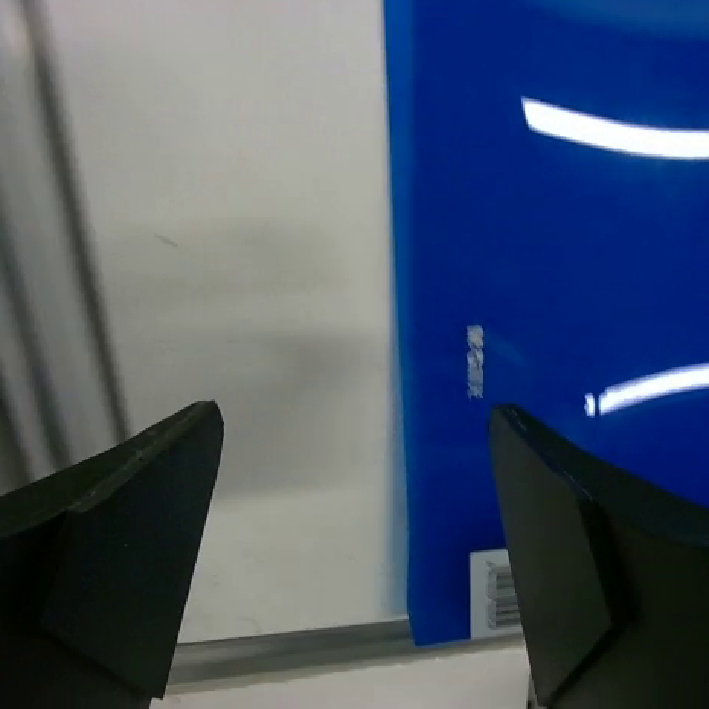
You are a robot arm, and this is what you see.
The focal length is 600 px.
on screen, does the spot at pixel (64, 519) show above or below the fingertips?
Below

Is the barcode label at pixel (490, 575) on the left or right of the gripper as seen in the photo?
Right

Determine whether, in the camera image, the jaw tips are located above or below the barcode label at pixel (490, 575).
Above

